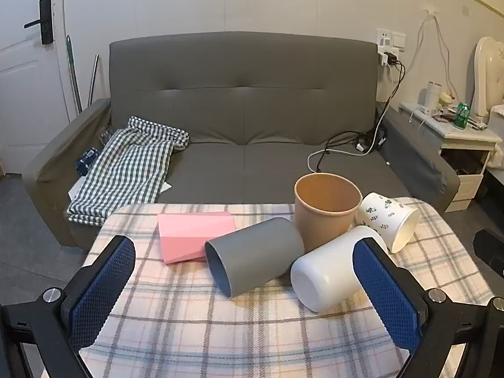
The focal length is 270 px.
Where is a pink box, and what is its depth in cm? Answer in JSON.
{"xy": [195, 235], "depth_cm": 30.4}
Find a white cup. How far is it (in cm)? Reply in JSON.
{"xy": [333, 269], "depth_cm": 24.8}
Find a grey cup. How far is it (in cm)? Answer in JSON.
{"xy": [255, 262], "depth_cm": 26.8}
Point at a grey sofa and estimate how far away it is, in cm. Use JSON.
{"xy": [244, 109], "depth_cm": 106.5}
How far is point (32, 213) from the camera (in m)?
1.134
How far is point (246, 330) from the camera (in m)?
0.248
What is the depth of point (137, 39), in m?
0.980
